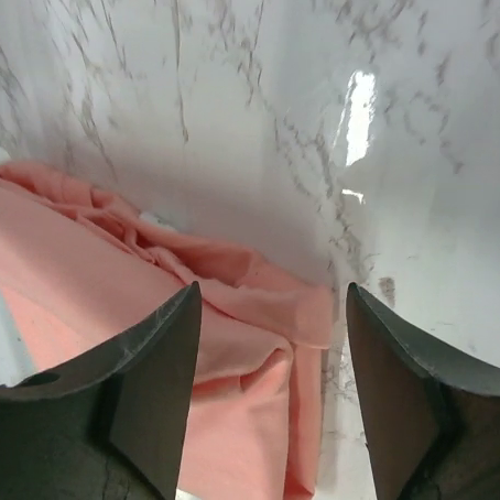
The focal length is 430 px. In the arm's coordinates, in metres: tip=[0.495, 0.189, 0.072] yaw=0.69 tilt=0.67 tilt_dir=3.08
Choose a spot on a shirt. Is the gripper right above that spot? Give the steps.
Shirt: at (95, 270)
Where the gripper would land: (336, 238)
Offset right in the picture ≈ -0.100 m
Offset up in the picture ≈ -0.017 m
Picture right, in the arm's axes = (cos(yaw), sin(yaw)) = (cos(0.69), sin(0.69)) = (0.771, 0.637)
Picture up, in the arm's axes = (-sin(yaw), cos(yaw)) = (-0.637, 0.771)
Move = offset right × picture right + offset up × picture up = -0.100 × (0.771, 0.637) + (-0.017) × (-0.637, 0.771) = (-0.066, -0.077) m
Target = tip + move = (0.495, 0.189) + (-0.066, -0.077) = (0.429, 0.112) m
Distance to move = √((-0.066)² + (-0.077)²) = 0.101 m
Lined up (within 0.02 m)? 0.101 ≥ 0.02, so no
